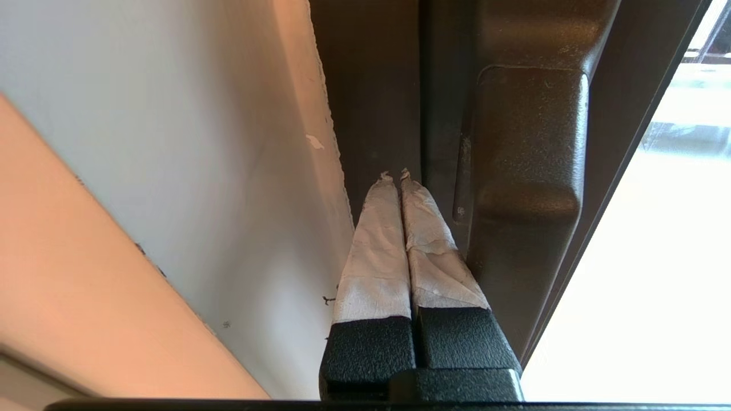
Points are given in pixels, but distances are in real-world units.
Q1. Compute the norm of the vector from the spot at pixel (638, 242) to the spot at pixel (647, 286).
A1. 0.18 m

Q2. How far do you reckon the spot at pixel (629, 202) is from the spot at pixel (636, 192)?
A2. 0.07 m

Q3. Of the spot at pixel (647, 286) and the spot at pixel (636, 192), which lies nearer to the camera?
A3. the spot at pixel (647, 286)

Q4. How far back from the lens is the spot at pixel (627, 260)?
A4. 1.21 m

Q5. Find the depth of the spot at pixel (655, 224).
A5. 1.27 m

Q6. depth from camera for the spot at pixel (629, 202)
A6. 1.35 m

